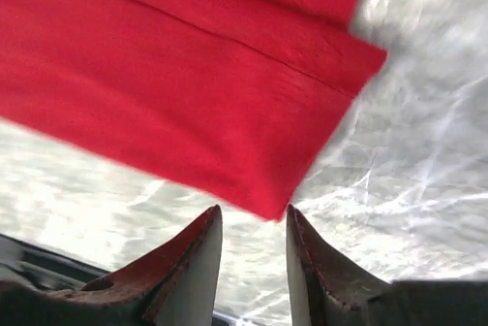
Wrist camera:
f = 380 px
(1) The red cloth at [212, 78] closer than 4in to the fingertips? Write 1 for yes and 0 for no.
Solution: 1
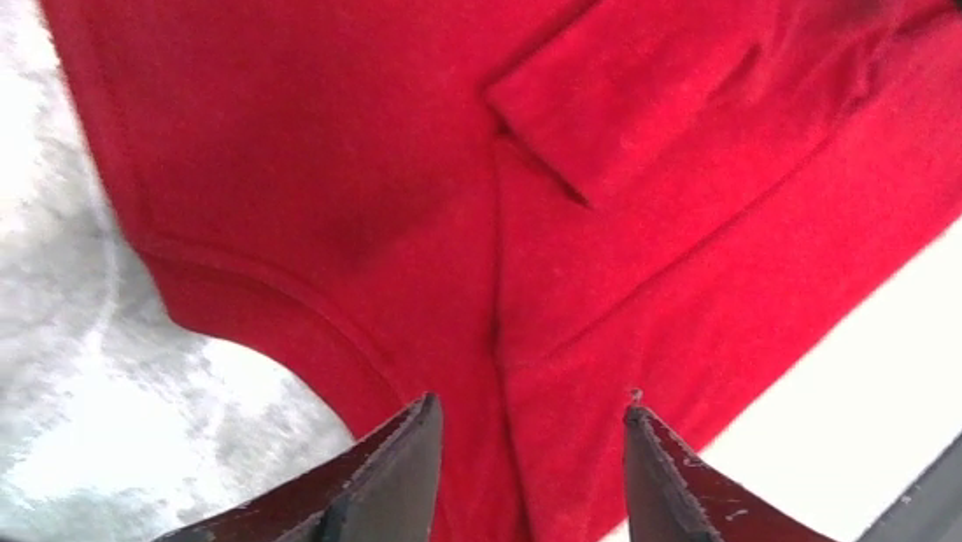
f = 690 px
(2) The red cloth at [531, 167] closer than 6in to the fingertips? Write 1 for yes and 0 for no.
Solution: 1
